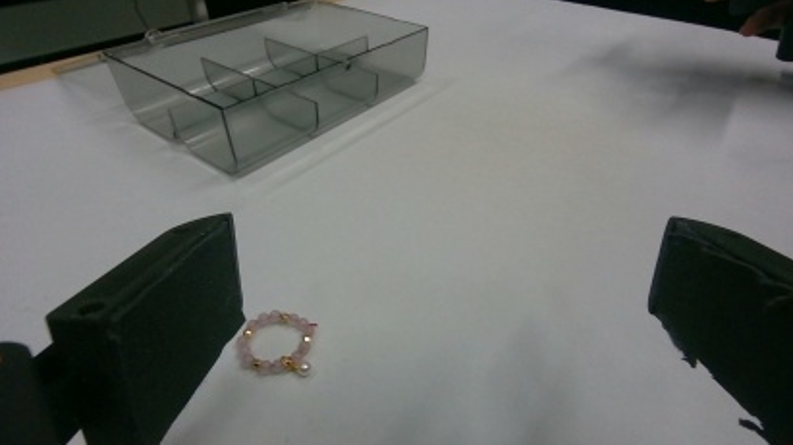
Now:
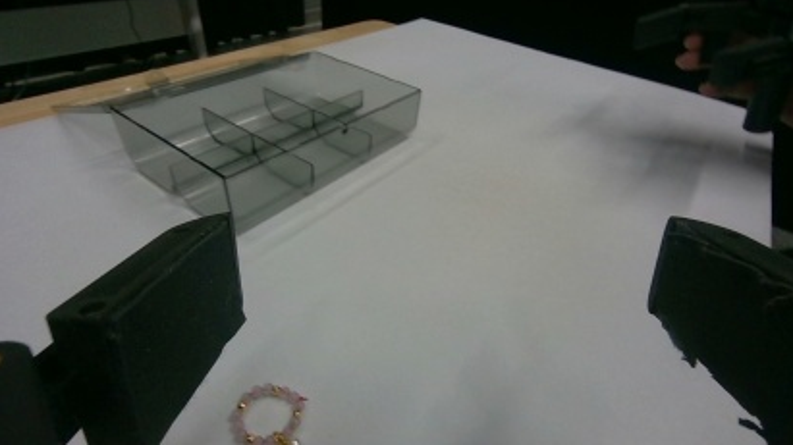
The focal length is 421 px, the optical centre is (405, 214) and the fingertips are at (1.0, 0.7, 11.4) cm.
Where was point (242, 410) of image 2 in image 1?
[248, 337]
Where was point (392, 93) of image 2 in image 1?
[397, 32]
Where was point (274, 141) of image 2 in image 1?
[277, 84]
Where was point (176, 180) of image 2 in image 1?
[176, 125]
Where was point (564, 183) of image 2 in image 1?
[585, 119]
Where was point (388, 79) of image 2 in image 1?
[392, 20]
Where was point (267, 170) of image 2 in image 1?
[270, 115]
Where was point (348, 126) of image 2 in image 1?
[351, 60]
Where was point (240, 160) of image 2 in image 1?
[241, 102]
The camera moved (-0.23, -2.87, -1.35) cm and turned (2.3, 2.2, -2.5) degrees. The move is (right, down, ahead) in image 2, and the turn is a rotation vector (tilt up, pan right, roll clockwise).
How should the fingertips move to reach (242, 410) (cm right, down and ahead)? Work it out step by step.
Match in image 1: (248, 337)
Lens distortion: small
Without the rotation = (248, 337) rotated by (-2.3, -2.2, 2.5) degrees = (221, 350)
Shift in y = 350 − 410 = -60 px
Pixels from centre = 350 − 214 = 136 px
Depth = (focal length × move down − pixels from centre × move ahead) / shift = (421 × (-2.87) − 136 × (-1.35)) / (-60) = (-1208.27 − (-183.6)) / (-60) = -1024.67 / (-60) = 17.1 cm
Right of the camera = (x − centre x) × depth / focal length = (242 − 405) × 17.1 / 421 = -6.6 cm
Down from the camera = (y − centre y) × depth / focal length = (410 − 214) × 17.1 / 421 = 8.0 cm
Offset = (right, down, depth) − fingertips = (-6.6, 8.0, 17.1) − (1.0, 0.7, 11.4) = (-7.6, 7.3, 5.7) cm
Is that point where the fingertips would close? no
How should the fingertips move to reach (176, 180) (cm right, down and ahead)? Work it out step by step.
Match in image 1: (176, 125)
Lens distortion: small
Without the rotation = (176, 125) rotated by (-2.3, -2.2, 2.5) degrees = (160, 130)
Shift in y = 130 − 180 = -50 px
Pixels from centre = 130 − 214 = -84 px
Depth = (focal length × move down − pixels from centre × move ahead) / shift = (421 × (-2.87) − (-84) × (-1.35)) / (-50) = (-1208.27 − 113.4) / (-50) = -1321.67 / (-50) = 26.4 cm
Right of the camera ≈ -14.5 cm
Down from the camera ≈ -2.2 cm
Offset = (right, down, depth) − fingertips = (-14.5, -2.2, 26.4) − (1.0, 0.7, 11.4) = (-15.5, -2.9, 15.0) cm
Is that point where the fingertips would close? no
